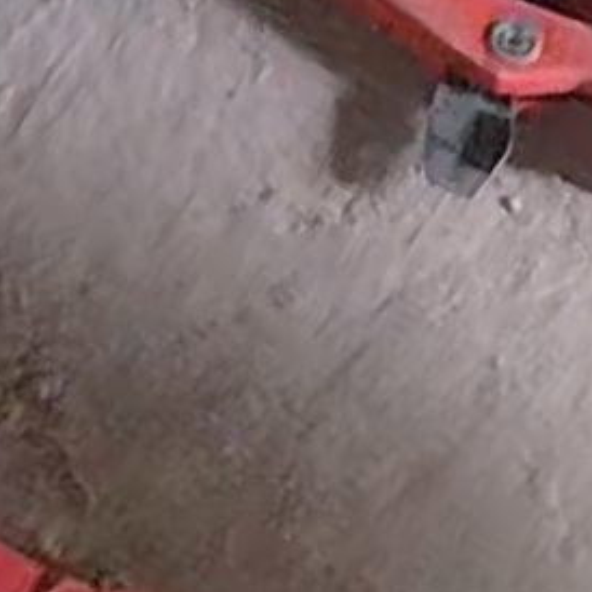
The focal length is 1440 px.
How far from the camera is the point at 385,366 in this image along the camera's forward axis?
1.396 ft

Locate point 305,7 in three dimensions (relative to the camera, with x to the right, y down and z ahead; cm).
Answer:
(0.3, -9.5, 48.1)

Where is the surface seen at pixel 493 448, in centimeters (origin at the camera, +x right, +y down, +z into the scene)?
(5.7, 4.4, 41.2)

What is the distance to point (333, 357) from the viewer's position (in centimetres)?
42.7

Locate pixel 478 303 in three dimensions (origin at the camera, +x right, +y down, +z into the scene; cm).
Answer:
(5.5, 0.2, 43.5)

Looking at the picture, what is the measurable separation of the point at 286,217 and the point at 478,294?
2.55 inches

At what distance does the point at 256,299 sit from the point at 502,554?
0.351 ft

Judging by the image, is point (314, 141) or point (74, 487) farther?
point (314, 141)

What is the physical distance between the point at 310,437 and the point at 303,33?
14.2 cm

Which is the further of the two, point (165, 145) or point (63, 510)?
point (165, 145)

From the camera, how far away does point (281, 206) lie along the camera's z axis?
0.45 m

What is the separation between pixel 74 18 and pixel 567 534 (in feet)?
0.77

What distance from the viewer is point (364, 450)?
0.41 metres

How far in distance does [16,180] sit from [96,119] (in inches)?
1.31

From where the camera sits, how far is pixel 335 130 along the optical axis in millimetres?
462

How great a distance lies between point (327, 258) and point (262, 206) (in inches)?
1.06

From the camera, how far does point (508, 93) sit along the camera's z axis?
45.3cm

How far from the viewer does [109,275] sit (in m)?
0.44

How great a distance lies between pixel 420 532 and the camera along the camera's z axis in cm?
40.1

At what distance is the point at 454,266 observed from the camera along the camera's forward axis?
0.44 metres

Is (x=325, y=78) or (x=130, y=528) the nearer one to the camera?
(x=130, y=528)
